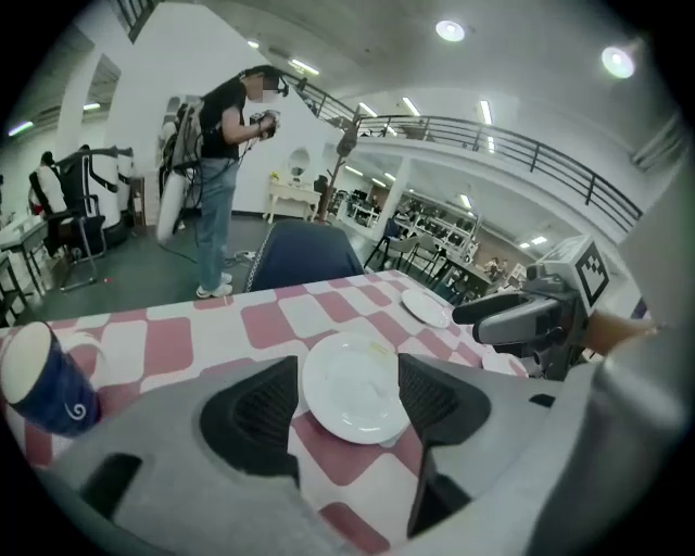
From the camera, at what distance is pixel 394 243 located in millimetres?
1987

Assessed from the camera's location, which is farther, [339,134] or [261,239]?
[339,134]

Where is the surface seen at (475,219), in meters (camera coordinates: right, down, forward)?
(2.844, -1.273, 3.027)

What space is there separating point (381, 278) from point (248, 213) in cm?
322.1

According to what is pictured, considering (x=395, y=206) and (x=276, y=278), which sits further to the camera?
(x=395, y=206)

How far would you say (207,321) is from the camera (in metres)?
0.183

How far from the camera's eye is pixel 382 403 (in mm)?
179

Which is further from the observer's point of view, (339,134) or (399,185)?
(339,134)

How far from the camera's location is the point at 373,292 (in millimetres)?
418

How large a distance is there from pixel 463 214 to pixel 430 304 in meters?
4.085

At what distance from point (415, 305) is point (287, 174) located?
3.490 m

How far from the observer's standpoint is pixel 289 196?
2828 millimetres

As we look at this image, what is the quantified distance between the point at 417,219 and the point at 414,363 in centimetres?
448.6

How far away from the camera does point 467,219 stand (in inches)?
129.45

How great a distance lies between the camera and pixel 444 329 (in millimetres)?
379

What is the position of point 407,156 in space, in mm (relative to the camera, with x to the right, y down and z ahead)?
(1518, -3045, 3487)

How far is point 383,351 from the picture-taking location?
25.7cm

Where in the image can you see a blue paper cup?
[43, 381]
